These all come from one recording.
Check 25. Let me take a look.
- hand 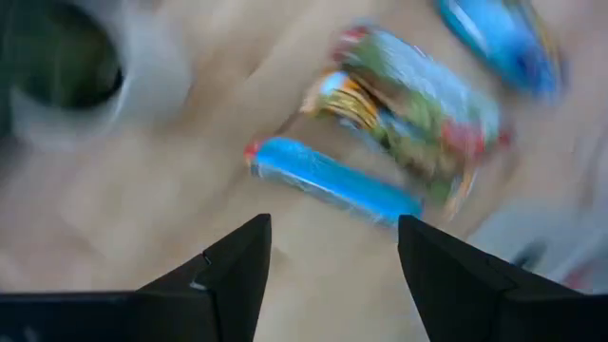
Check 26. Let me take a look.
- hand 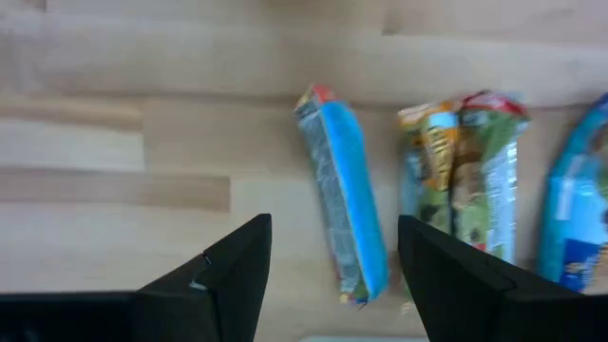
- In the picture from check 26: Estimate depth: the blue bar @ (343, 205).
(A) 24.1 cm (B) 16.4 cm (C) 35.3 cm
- B
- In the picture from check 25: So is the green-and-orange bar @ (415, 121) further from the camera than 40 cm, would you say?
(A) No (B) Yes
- A
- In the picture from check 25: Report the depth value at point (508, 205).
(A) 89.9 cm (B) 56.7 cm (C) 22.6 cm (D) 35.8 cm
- C
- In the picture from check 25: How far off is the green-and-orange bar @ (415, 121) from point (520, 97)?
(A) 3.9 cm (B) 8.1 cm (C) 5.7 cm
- B
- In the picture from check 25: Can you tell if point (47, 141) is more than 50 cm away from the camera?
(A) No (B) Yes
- A
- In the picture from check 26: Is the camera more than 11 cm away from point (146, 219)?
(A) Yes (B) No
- A
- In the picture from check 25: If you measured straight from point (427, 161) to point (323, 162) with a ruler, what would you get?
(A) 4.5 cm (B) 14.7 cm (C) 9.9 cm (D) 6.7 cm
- D
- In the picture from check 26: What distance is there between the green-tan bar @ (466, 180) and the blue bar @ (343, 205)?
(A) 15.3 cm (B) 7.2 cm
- B
